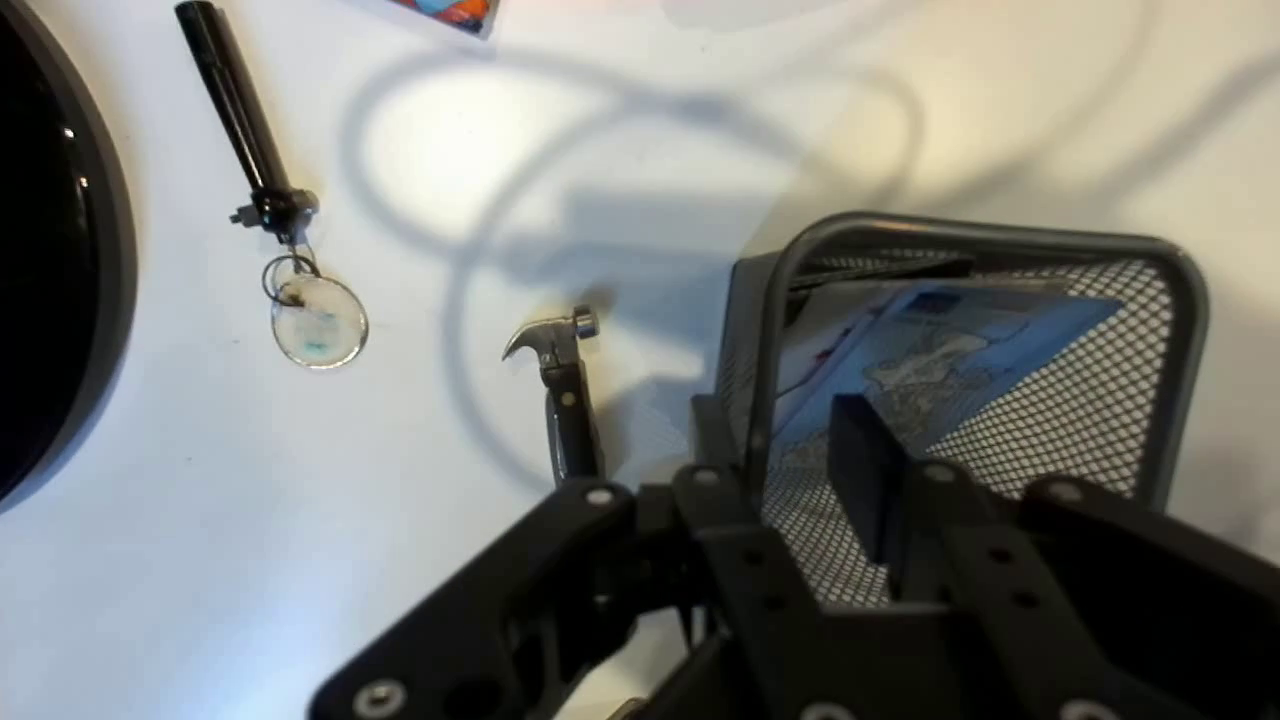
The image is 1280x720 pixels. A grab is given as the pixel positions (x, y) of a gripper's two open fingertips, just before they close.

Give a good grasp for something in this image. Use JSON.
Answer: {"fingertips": [[513, 390], [621, 386]]}

